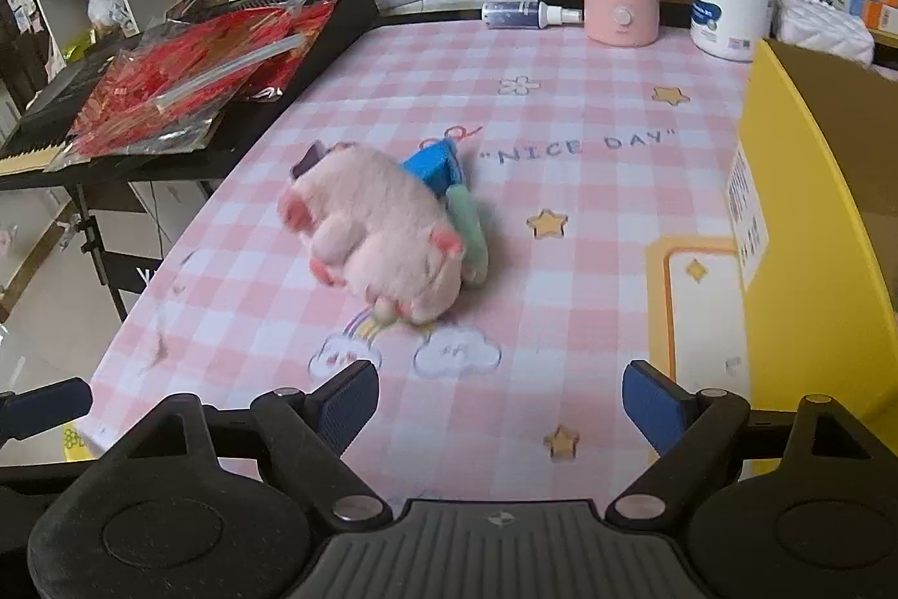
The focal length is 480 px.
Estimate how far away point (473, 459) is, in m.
0.209
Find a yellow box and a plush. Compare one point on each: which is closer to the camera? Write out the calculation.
Yellow box: pixel (853, 164), depth ≈ 25.7 cm
Plush: pixel (381, 236), depth ≈ 23.3 cm
Compare the depths: 23.3 < 25.7
Closer: plush
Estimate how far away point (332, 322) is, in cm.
26.9
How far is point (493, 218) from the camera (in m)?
0.315
